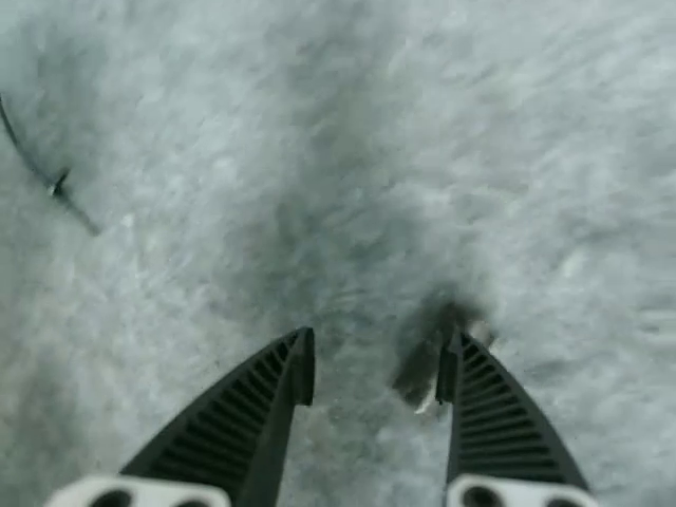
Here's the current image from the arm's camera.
**How far does the camera sit from pixel (176,407)?**
177 millimeters or so.

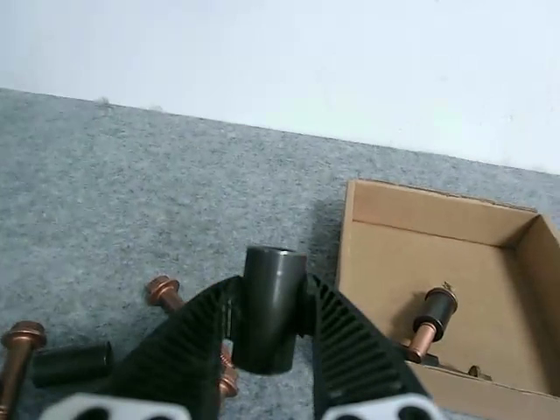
**How far does the camera sit from pixel (105,49)?**
421 millimeters or so.

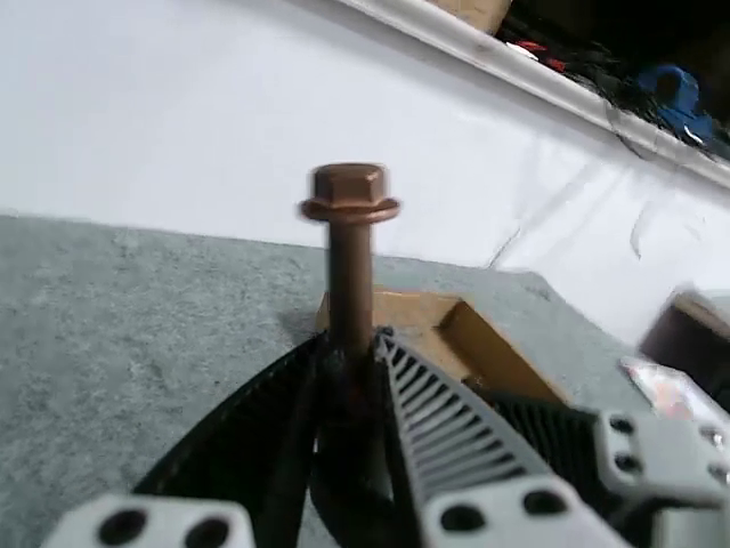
**How far does the camera sit from pixel (215,354)?**
338 millimeters or so.

